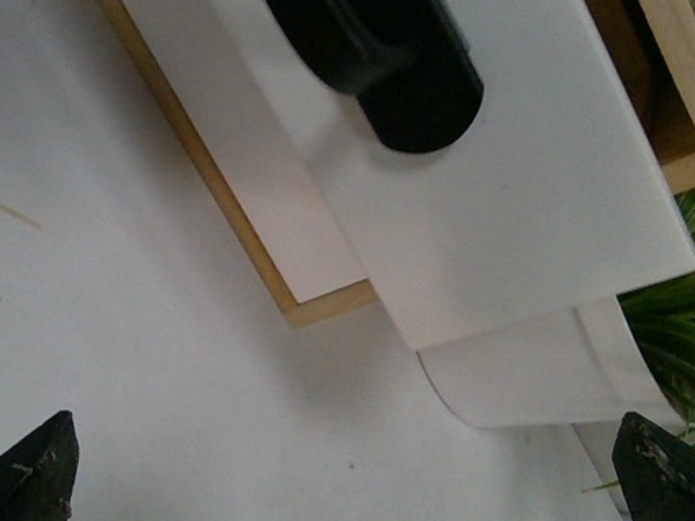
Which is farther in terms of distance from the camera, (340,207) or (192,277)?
(192,277)

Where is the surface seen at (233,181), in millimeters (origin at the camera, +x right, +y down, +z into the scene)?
(-55, -38, 312)

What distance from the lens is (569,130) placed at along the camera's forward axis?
15.3 centimetres

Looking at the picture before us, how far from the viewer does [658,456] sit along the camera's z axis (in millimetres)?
94

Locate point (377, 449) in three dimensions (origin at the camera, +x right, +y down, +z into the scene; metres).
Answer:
(0.016, 0.106, 0.364)

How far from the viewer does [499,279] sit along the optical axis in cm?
17.4

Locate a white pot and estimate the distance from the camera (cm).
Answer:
[543,364], 38.1 cm

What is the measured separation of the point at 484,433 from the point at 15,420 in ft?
1.127

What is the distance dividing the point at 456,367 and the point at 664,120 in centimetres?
21.8

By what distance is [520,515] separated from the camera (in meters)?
0.473

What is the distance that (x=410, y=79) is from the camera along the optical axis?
0.511 feet

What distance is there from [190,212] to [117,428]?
0.368ft

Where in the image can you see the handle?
(363, 15)

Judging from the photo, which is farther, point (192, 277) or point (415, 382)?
point (415, 382)

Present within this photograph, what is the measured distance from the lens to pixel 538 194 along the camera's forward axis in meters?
0.161

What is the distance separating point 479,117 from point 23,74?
0.643 feet

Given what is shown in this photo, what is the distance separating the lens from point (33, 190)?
242 millimetres

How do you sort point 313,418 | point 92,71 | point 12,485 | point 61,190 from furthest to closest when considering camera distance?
point 313,418 → point 92,71 → point 61,190 → point 12,485

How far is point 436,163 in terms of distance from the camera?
0.168 metres
